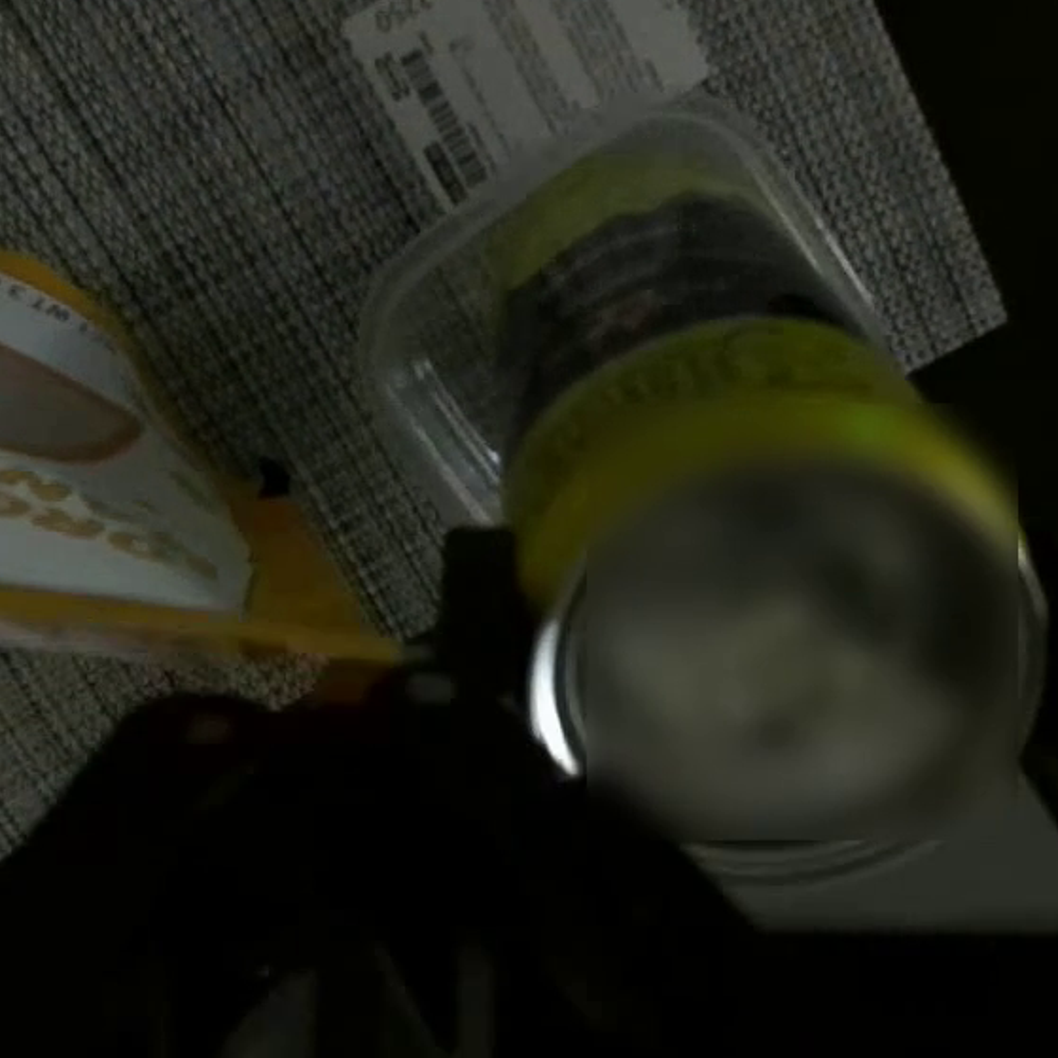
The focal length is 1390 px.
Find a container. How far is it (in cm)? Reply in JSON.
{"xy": [644, 402], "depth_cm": 14.9}
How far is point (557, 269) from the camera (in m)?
0.20
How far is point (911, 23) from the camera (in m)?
0.28
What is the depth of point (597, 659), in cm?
14.3
